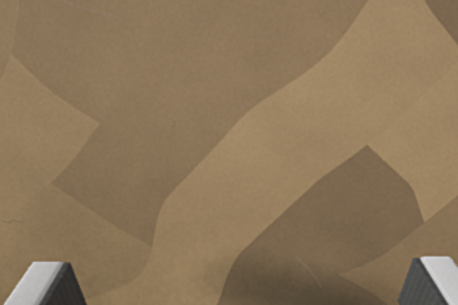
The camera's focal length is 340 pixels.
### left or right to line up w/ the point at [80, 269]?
left

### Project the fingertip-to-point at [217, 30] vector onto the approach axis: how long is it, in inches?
1.3

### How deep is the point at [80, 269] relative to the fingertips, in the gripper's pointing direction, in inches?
0.8

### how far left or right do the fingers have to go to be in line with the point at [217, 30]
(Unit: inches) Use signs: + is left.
0.3

